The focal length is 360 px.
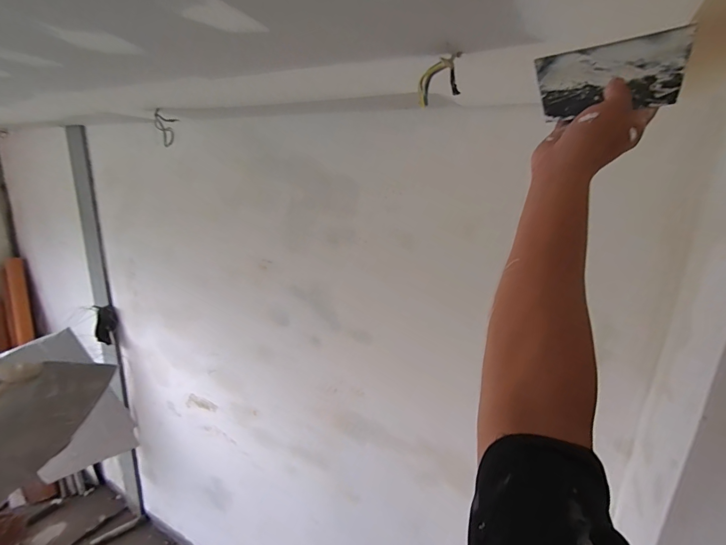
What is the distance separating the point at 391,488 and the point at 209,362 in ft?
4.32

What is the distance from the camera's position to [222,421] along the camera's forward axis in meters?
2.20

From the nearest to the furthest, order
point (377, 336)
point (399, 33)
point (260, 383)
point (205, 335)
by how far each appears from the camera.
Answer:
point (399, 33)
point (377, 336)
point (260, 383)
point (205, 335)

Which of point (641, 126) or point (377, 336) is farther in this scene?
point (377, 336)

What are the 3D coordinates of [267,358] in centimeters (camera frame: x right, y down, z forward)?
(-52.1, 46.7, 194.9)

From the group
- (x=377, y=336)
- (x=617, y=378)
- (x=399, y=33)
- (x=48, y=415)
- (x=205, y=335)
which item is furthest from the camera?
(x=205, y=335)

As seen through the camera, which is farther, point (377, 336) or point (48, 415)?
point (377, 336)

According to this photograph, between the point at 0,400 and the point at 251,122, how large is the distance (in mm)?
1414

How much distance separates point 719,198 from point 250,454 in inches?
96.63

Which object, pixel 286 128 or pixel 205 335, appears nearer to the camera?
pixel 286 128

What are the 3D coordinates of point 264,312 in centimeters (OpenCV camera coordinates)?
(-52.1, 21.3, 190.1)

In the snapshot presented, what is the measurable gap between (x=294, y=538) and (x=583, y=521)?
8.568 ft

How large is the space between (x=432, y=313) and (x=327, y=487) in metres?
1.40

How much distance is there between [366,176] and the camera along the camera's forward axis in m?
1.42

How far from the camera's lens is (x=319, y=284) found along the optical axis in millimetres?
1661

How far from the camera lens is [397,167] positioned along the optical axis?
4.474 feet

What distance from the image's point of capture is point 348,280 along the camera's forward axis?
1581mm

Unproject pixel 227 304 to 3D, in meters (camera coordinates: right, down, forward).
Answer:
(-0.801, 0.190, 2.114)

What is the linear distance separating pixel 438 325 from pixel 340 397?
1.902 ft

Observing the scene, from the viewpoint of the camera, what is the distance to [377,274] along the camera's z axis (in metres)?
1.54

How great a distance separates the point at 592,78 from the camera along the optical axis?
1.338 ft

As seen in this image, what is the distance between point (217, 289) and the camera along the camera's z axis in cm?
214.7

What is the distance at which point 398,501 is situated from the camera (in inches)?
80.58
